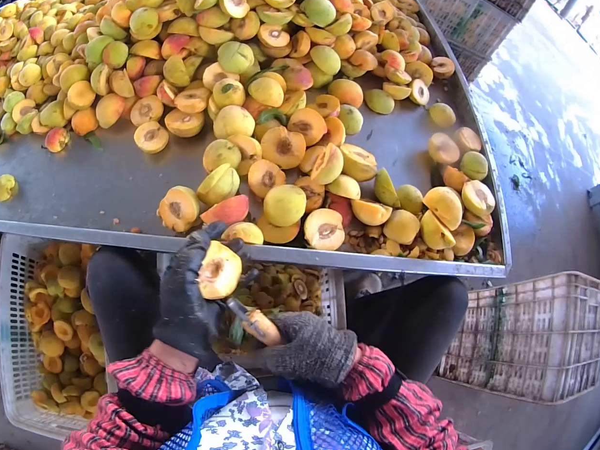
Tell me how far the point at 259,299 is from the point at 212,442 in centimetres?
42.9

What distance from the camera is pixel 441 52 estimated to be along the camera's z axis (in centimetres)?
67.2

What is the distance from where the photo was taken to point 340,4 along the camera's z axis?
49.1 cm

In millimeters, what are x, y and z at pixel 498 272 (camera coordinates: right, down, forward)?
(377, 79, 458)

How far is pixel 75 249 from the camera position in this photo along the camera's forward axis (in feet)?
1.751

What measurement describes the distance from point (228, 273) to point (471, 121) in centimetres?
63.0

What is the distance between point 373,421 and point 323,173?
0.330 meters

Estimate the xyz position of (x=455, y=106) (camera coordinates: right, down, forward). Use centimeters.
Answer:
(40.6, -29.4, 63.2)

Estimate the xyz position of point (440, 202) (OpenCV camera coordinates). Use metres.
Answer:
(0.226, -0.037, 0.435)

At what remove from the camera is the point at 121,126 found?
18.71 inches

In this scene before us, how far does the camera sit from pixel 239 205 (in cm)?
40.1

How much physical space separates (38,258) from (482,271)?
1.078 m

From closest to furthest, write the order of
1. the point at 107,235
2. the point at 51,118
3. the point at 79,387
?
1. the point at 107,235
2. the point at 51,118
3. the point at 79,387

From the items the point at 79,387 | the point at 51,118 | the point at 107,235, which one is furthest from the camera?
the point at 79,387

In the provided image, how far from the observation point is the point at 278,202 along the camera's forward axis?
0.411 m

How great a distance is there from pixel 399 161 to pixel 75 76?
660 millimetres

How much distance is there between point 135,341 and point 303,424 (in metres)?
0.258

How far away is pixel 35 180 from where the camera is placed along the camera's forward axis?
406 millimetres

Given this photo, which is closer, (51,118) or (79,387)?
(51,118)

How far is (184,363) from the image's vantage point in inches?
10.67

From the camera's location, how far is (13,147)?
420mm

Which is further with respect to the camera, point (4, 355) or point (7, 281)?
point (7, 281)

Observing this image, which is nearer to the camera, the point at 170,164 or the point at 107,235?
the point at 107,235
